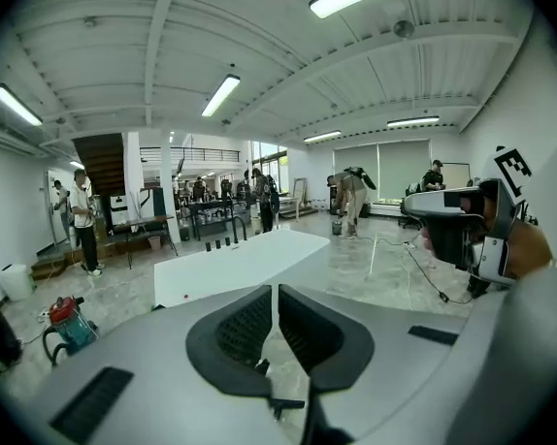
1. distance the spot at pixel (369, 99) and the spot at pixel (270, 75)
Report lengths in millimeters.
2072 mm.
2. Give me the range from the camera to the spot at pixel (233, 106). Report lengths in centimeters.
237.3 cm.
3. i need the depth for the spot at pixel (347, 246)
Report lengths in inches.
98.3 in.
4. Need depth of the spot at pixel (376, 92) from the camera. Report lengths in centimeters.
183.7 cm.
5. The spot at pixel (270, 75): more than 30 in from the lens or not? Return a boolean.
True
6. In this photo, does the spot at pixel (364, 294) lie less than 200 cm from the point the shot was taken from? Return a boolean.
True
